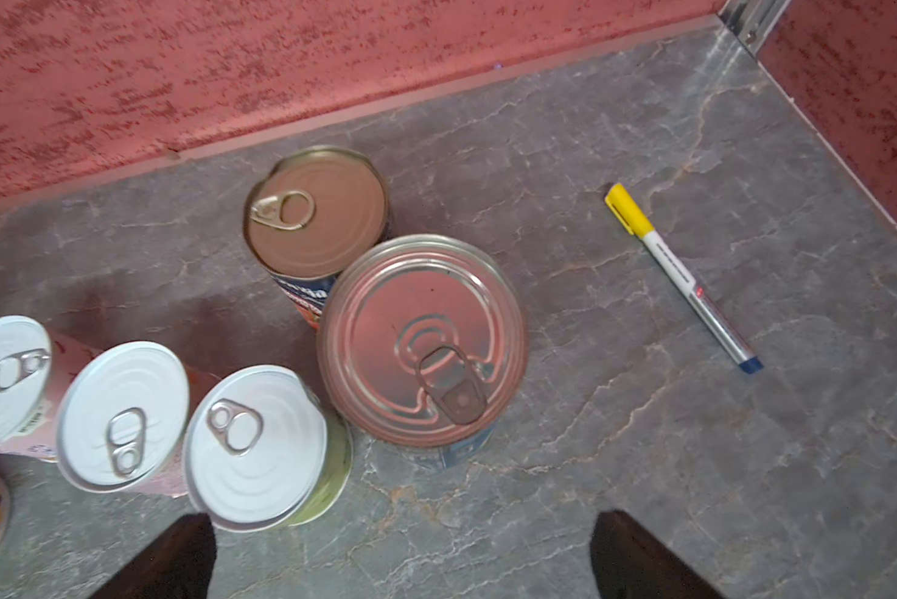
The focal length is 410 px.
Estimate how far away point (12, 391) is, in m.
0.238
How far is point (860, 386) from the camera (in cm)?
23.9
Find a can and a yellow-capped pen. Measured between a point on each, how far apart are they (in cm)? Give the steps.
Can: at (425, 331), depth ≈ 17.0 cm
Yellow-capped pen: at (619, 201), depth ≈ 29.5 cm
Offset across the image ≈ 16.9 cm
Depth offset = 29.5 − 17.0 = 12.5 cm
Total distance = √(offset across the image² + depth offset²) = √(16.9² + 12.5²) = 21.0 cm
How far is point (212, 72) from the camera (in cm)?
35.5
